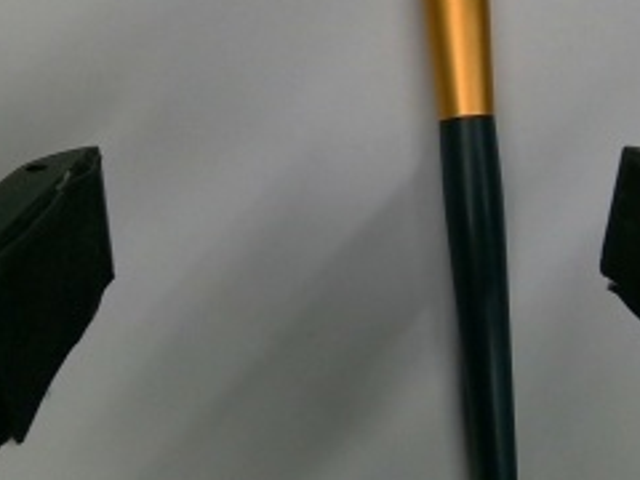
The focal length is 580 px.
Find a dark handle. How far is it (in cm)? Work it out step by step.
Position in the image: (473, 172)
Edges: (456, 307), (506, 303)
Size in pixels = √((506 - 456)² + (307 - 303)²) = 50 px
Physical size ≈ 1.1 cm
Distance = focal length × physical size / size in pixels = 580 × 1.1 / 50 = 12.8 cm
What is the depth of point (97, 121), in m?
0.139
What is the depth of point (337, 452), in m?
0.133
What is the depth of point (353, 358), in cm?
13.5
